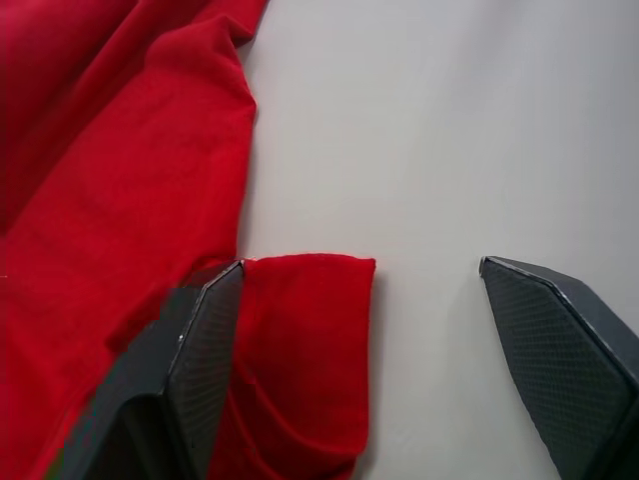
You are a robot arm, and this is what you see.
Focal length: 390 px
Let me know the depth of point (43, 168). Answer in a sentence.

That's 0.162m.

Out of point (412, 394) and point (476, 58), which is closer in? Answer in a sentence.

Point (412, 394) is nearer.

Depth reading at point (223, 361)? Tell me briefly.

Estimated at 0.078m.

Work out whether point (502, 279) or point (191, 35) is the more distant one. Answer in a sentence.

I think point (191, 35).

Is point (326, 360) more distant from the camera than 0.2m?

no

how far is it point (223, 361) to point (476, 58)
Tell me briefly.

0.126m or so.

